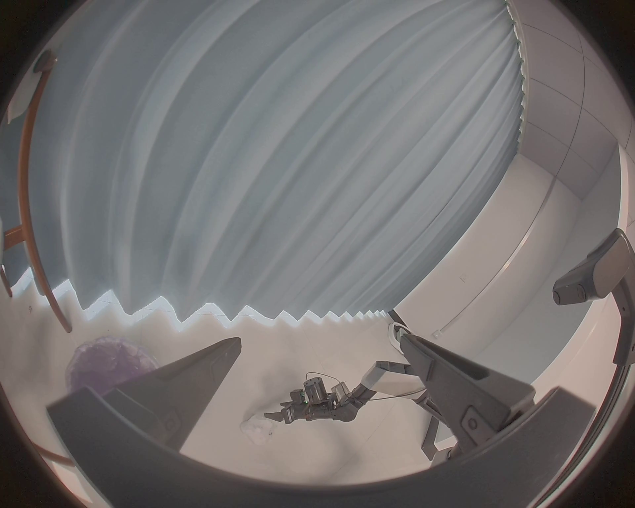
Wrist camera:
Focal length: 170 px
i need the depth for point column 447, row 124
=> About 19.4 in
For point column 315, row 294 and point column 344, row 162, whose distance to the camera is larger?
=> Point column 315, row 294
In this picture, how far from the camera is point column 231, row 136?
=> About 12.6 in
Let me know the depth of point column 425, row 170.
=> About 24.5 in
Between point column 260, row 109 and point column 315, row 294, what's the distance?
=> About 32.0 in
